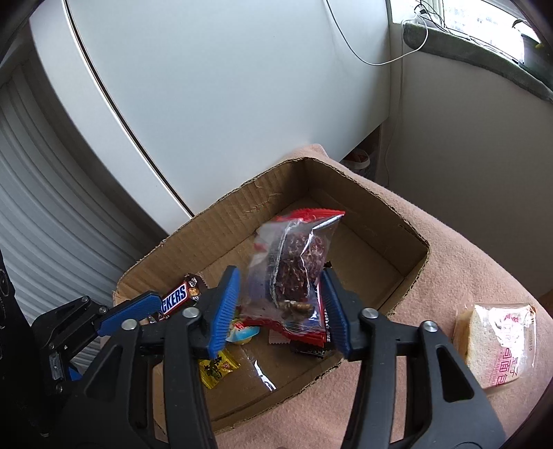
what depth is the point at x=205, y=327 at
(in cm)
Approximately 6.9 centimeters.
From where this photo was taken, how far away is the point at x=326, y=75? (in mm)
Its depth is about 303 millimeters.
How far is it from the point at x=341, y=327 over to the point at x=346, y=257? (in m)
The distance is about 0.139 meters.
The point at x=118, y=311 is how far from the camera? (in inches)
Approximately 4.2 inches.
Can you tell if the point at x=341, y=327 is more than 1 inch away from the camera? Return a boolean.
true
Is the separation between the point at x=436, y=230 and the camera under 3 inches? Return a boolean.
false
